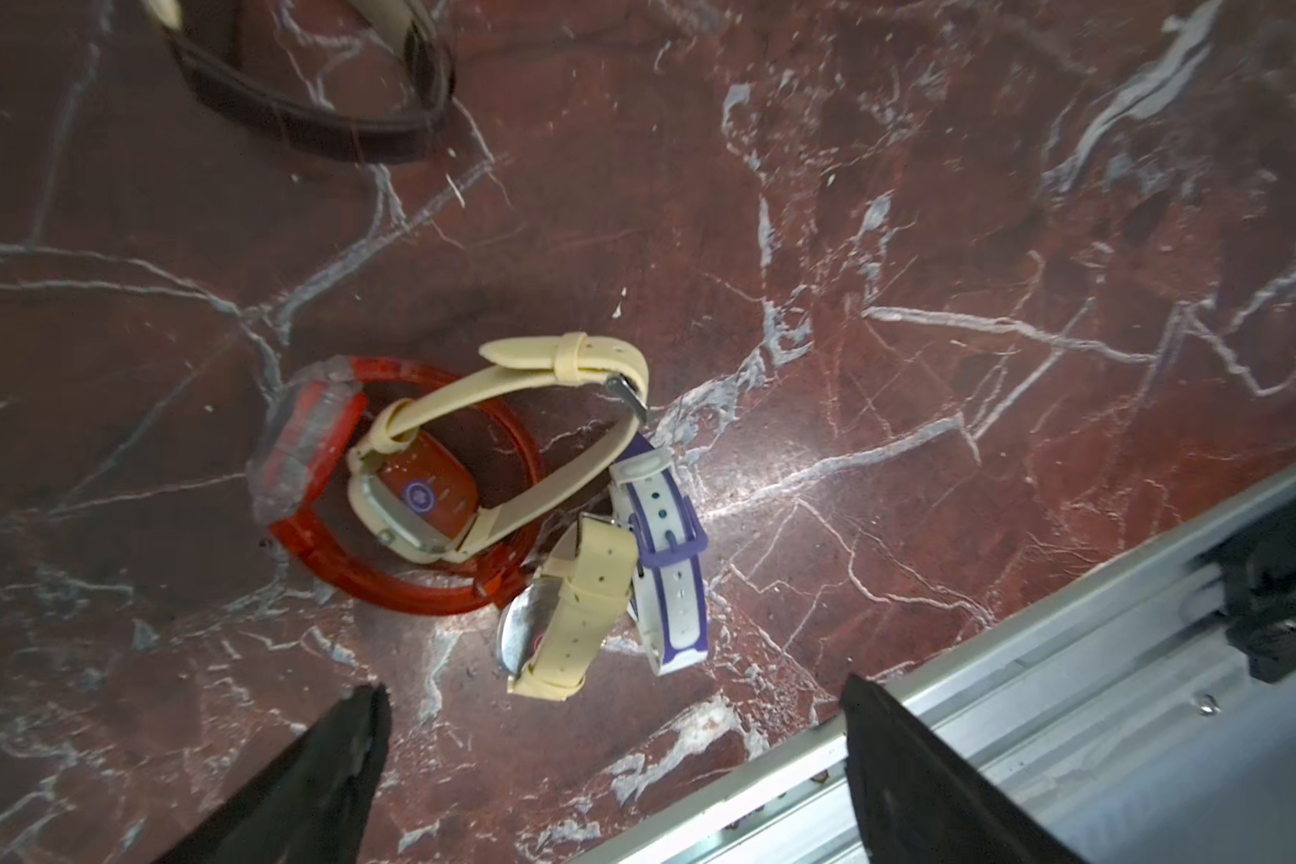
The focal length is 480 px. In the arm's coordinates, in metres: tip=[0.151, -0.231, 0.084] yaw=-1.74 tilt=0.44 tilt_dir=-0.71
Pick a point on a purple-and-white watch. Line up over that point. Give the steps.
Purple-and-white watch: pixel (663, 570)
Spot straight below the gripper: (587, 630)
Offset right in the picture ≈ 0.021 m
Offset up in the picture ≈ 0.012 m
Picture right, in the arm's axes = (cos(yaw), sin(yaw)) = (cos(-1.74), sin(-1.74)) = (-0.168, -0.986)
Picture up, in the arm's axes = (-sin(yaw), cos(yaw)) = (0.986, -0.168)
Move = offset right · picture right + offset up · picture up = 0.021 · (-0.168, -0.986) + 0.012 · (0.986, -0.168) = (0.008, -0.023) m
New position = tip + move = (0.151, -0.231) + (0.008, -0.023) = (0.159, -0.254) m
Distance to move = √(0.008² + (-0.023)²) = 0.024 m
Lined up to begin with (within 0.02 m)? 0.024 ≥ 0.02, so no
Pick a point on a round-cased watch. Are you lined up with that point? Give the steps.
Round-cased watch: pixel (580, 592)
Spot straight below the gripper: (587, 630)
Offset right in the picture ≈ -0.003 m
Offset up in the picture ≈ 0.012 m
Picture right, in the arm's axes = (cos(yaw), sin(yaw)) = (cos(-1.74), sin(-1.74)) = (-0.168, -0.986)
Picture up, in the arm's axes = (-sin(yaw), cos(yaw)) = (0.986, -0.168)
Move = offset right · picture right + offset up · picture up = -0.003 · (-0.168, -0.986) + 0.012 · (0.986, -0.168) = (0.012, 0.001) m
New position = tip + move = (0.151, -0.231) + (0.012, 0.001) = (0.163, -0.230) m
Distance to move = √(0.012² + 0.001²) = 0.012 m
Lined up (within 0.02 m)? 0.012 < 0.02, so yes
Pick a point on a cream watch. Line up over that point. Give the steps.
Cream watch: pixel (418, 495)
Spot straight below the gripper: (587, 630)
Offset right in the picture ≈ -0.043 m
Offset up in the picture ≈ 0.030 m
Picture right, in the arm's axes = (cos(yaw), sin(yaw)) = (cos(-1.74), sin(-1.74)) = (-0.168, -0.986)
Picture up, in the arm's axes = (-sin(yaw), cos(yaw)) = (0.986, -0.168)
Move = offset right · picture right + offset up · picture up = -0.043 · (-0.168, -0.986) + 0.030 · (0.986, -0.168) = (0.037, 0.037) m
New position = tip + move = (0.151, -0.231) + (0.037, 0.037) = (0.188, -0.194) m
Distance to move = √(0.037² + 0.037²) = 0.052 m
Lined up to begin with (within 0.02 m)? 0.052 ≥ 0.02, so no
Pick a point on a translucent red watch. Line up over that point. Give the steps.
Translucent red watch: pixel (314, 448)
Spot straight below the gripper: (587, 630)
Offset right in the picture ≈ -0.063 m
Offset up in the picture ≈ 0.045 m
Picture right, in the arm's axes = (cos(yaw), sin(yaw)) = (cos(-1.74), sin(-1.74)) = (-0.168, -0.986)
Picture up, in the arm's axes = (-sin(yaw), cos(yaw)) = (0.986, -0.168)
Move = offset right · picture right + offset up · picture up = -0.063 · (-0.168, -0.986) + 0.045 · (0.986, -0.168) = (0.055, 0.055) m
New position = tip + move = (0.151, -0.231) + (0.055, 0.055) = (0.206, -0.176) m
Distance to move = √(0.055² + 0.055²) = 0.078 m
Lined up to begin with (within 0.02 m)? 0.078 ≥ 0.02, so no
